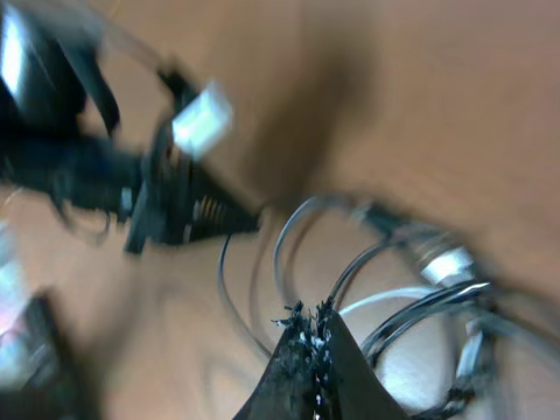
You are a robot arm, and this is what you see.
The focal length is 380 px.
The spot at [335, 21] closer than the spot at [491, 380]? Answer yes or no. no
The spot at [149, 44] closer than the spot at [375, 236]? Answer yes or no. no
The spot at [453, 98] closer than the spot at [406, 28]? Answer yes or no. yes
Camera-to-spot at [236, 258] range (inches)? 15.5
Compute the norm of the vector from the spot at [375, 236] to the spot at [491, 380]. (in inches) 5.0
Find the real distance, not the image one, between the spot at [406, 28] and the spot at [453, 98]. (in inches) 3.8
